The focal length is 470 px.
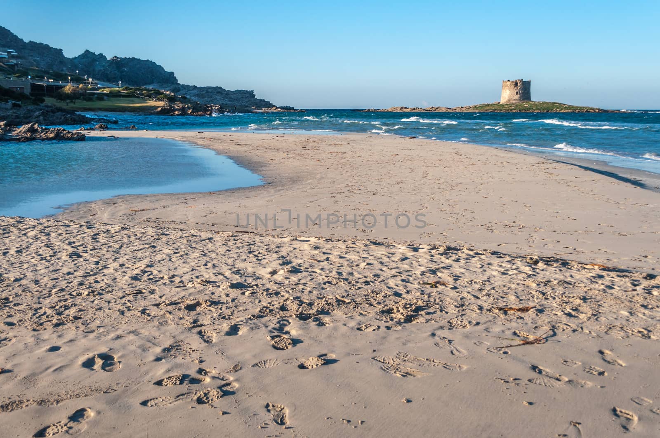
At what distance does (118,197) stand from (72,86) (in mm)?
62669

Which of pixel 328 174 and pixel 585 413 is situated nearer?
pixel 585 413

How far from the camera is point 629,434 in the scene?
244 cm

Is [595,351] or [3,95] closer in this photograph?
[595,351]

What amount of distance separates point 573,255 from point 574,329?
2.54 metres

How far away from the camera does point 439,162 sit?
16.1 m

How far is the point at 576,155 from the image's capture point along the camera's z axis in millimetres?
20281

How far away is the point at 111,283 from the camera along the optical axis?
14.9 feet

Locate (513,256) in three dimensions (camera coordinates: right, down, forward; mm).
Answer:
(2251, 460, 5746)

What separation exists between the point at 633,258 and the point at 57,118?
132 ft

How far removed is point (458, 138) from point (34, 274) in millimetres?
29871

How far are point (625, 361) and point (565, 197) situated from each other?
7.32 metres

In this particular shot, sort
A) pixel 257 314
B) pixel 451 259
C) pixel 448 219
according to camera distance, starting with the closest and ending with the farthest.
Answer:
pixel 257 314
pixel 451 259
pixel 448 219

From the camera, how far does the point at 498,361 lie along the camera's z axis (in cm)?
315

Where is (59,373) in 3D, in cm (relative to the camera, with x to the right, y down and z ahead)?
(-170, 97, 295)

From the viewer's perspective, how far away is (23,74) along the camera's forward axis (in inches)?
3009

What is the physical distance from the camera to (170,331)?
3.56 metres

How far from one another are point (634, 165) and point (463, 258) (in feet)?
48.4

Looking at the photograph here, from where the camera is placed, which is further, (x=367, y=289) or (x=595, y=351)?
(x=367, y=289)

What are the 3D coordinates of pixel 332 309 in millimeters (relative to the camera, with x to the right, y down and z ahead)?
(23, 775, 4023)

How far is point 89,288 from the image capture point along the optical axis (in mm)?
4402

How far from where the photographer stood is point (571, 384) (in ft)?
9.46

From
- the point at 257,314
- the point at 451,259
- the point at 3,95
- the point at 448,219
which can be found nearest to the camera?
the point at 257,314
